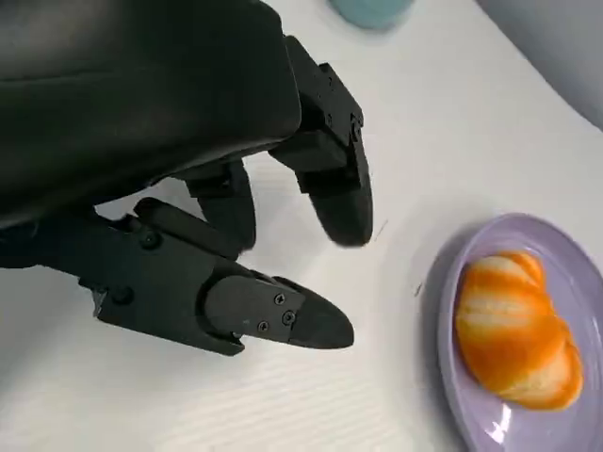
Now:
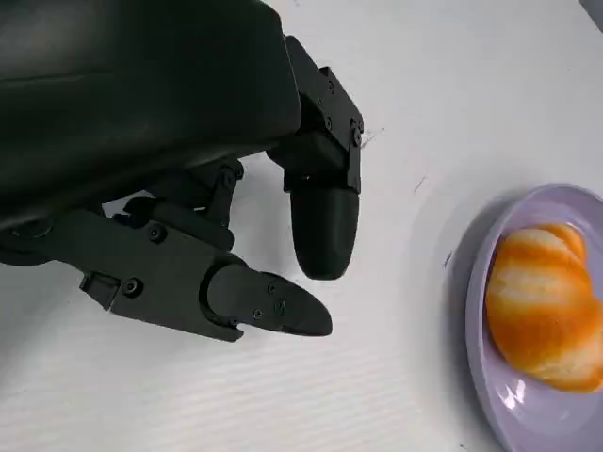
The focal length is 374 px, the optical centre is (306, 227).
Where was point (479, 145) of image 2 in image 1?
[440, 181]
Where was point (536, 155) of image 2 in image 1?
[493, 188]
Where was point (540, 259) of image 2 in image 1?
[501, 284]
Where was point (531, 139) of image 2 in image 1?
[488, 174]
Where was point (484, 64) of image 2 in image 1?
[440, 109]
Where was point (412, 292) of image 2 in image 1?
[385, 322]
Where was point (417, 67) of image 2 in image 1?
[379, 113]
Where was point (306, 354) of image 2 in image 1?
[286, 387]
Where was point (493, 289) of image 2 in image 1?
[461, 315]
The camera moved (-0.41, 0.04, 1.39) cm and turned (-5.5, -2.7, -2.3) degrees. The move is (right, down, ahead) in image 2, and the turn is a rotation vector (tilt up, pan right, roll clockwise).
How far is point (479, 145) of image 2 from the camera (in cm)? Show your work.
Same point in image 1: (440, 181)
Lens distortion: small
With the camera's turn undone = (440, 181) rotated by (5.5, 2.7, 2.3) degrees = (465, 149)
Shift in x = 465 − 479 = -14 px
Pixels from centre = 465 − 306 = 159 px
Depth = (focal length × move right − pixels from centre × move ahead) / shift = (374 × (-0.41) − 159 × 1.39) / (-14) = (-153.34 − 221.01) / (-14) = -374.35 / (-14) = 26.7 cm
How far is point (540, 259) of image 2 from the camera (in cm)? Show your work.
Same point in image 1: (501, 284)
Lens distortion: small
With the camera's turn undone = (501, 284) rotated by (5.5, 2.7, 2.3) degrees = (520, 257)
Shift in x = 520 − 540 = -20 px
Pixels from centre = 520 − 306 = 214 px
Depth = (focal length × move right − pixels from centre × move ahead) / shift = (374 × (-0.41) − 214 × 1.39) / (-20) = (-153.34 − 297.46) / (-20) = -450.8 / (-20) = 22.5 cm
